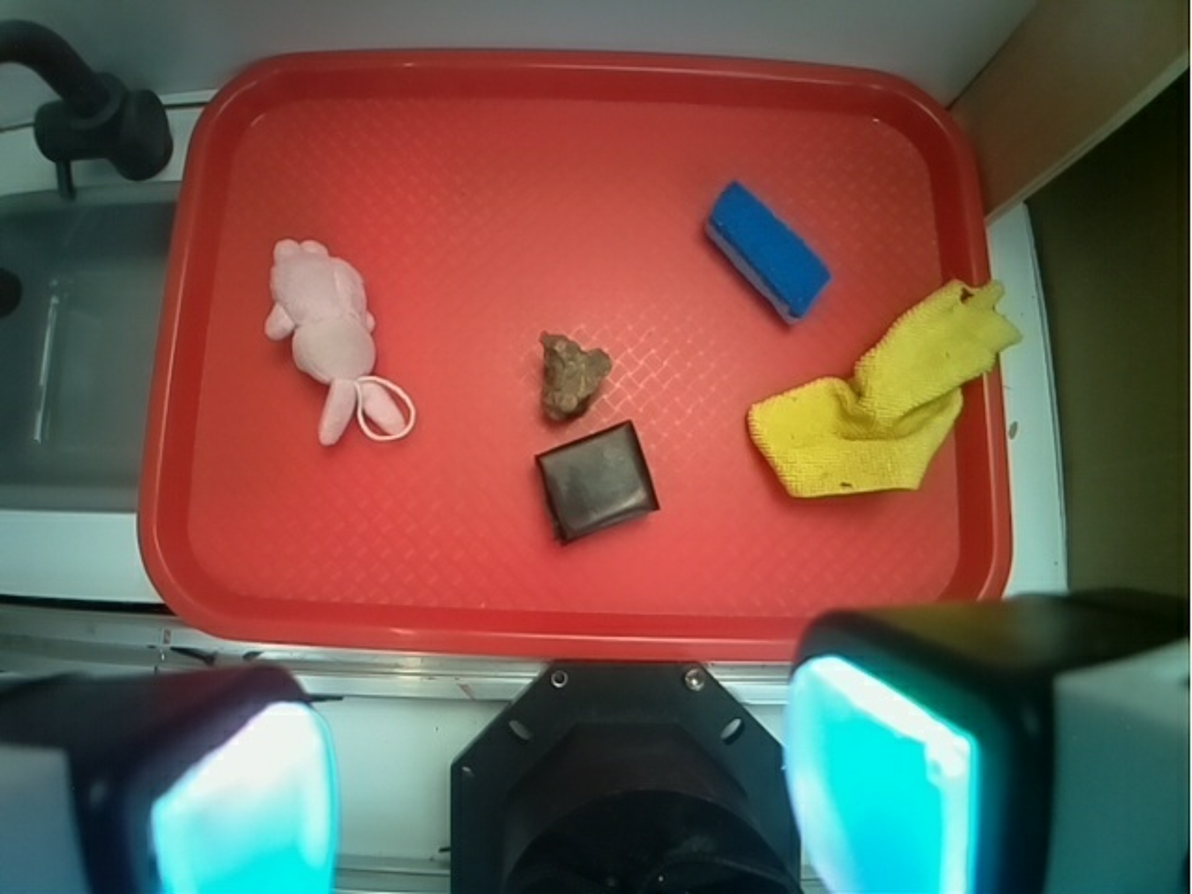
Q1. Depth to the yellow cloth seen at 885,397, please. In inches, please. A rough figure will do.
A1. 11 in

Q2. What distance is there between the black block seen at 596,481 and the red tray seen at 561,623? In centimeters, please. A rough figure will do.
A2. 7 cm

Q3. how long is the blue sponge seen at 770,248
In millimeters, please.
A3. 68 mm

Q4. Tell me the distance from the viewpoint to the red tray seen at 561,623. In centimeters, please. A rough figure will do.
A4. 28 cm

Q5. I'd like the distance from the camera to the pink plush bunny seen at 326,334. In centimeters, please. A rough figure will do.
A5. 27 cm

